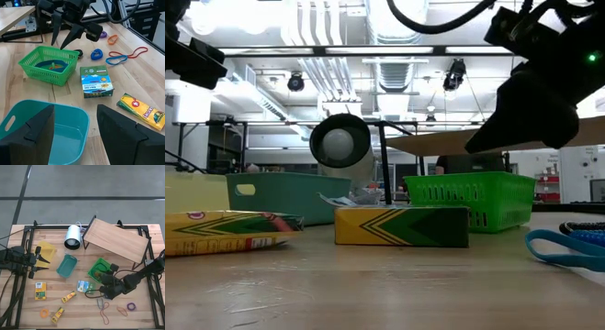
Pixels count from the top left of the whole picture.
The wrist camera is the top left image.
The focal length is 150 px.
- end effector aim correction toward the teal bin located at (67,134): 0.2 centimetres to the left, then 14.1 centimetres down
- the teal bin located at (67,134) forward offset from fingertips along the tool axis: 15.0 centimetres
